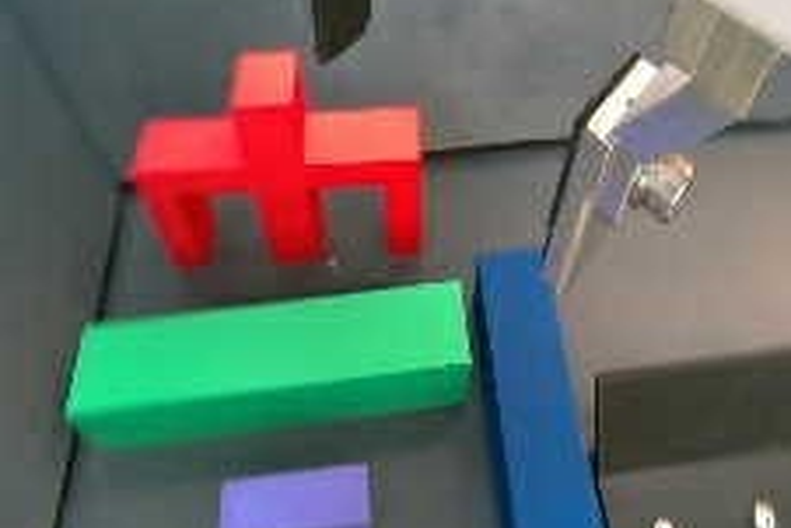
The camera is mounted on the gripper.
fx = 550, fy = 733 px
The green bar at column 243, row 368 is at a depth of 27 centimeters.
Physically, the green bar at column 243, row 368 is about 20 centimeters in length.
